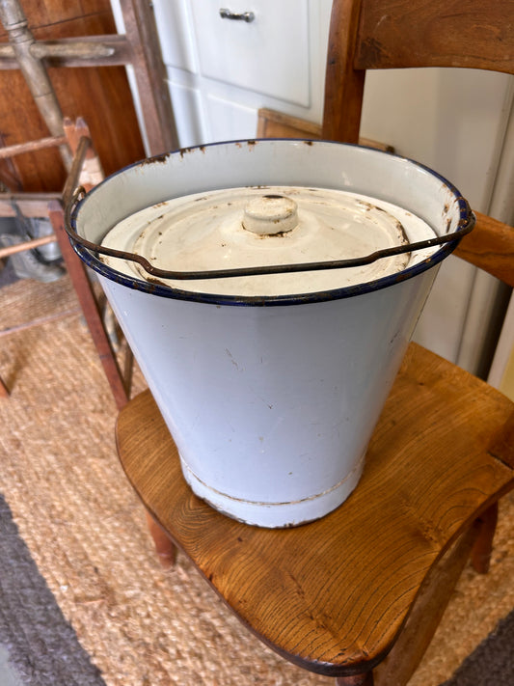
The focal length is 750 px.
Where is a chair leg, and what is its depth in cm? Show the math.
Position in the image: (484, 540)
Edge pixels: (478, 572), (497, 501)
Apparent span = √((497 - 478)² + (572 - 501)²) = 73 px
True span ≈ 9.5 cm
Depth = focal length × true span / apparent span = 750 × 9.5 / 73 = 97.6 cm
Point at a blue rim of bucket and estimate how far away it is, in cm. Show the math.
Position in the image: (266, 300)
Edge pixels: (78, 254), (457, 239)
Apparent span = √((457 - 78)² + (254 - 239)²) = 379 px
True span ≈ 25.5 cm
Depth = focal length × true span / apparent span = 750 × 25.5 / 379 = 50.5 cm
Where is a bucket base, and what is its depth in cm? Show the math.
Position in the image: (275, 509)
Edge pixels: (198, 496), (344, 500)
Apparent span = √((344 - 198)² + (500 - 496)²) = 146 px
True span ≈ 13.6 cm
Depth = focal length × true span / apparent span = 750 × 13.6 / 146 = 69.9 cm
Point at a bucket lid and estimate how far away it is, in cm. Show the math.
Position in the image: (266, 238)
Edge pixels: (104, 241), (434, 233)
Apparent span = √((434 - 104)² + (241 - 233)²) = 330 px
True span ≈ 28.3 cm
Depth = focal length × true span / apparent span = 750 × 28.3 / 330 = 64.3 cm
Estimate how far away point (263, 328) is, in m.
0.517
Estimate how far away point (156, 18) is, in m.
1.358
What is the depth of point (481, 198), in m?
0.901
